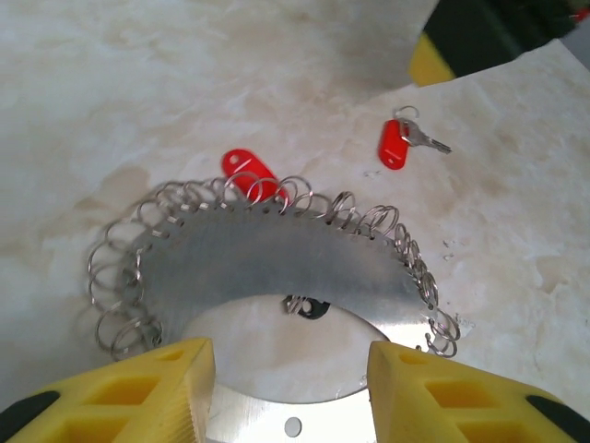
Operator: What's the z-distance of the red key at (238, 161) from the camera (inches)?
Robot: About 8.6 in.
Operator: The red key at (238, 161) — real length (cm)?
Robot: It comes to about 3.7 cm.
